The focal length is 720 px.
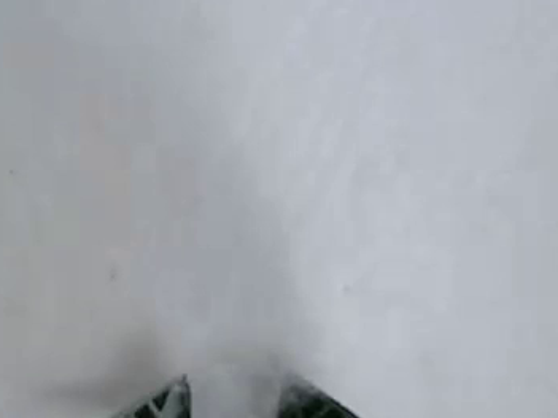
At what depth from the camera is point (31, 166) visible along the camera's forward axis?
0.120 meters

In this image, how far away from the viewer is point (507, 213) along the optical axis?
0.132 metres

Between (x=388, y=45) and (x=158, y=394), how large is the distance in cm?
7.1

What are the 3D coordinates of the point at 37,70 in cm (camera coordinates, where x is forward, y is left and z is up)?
(11.9, 4.0, 2.3)

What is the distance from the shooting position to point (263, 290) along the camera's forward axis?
127mm

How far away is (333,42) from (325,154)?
0.062 ft

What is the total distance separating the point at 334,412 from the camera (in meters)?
0.113

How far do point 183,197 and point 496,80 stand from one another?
0.058 metres

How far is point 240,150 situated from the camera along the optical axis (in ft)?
0.408

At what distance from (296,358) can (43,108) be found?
2.43 inches

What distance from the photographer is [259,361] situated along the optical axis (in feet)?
0.419

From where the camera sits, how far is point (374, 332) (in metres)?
0.130

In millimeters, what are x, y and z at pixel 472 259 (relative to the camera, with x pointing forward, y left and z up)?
(132, -35, -9)

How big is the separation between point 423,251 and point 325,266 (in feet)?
0.059

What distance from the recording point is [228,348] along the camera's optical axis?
0.127 meters

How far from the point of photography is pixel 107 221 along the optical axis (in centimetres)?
12.3

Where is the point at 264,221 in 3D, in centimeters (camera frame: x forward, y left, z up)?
(12.6, 0.3, -0.2)
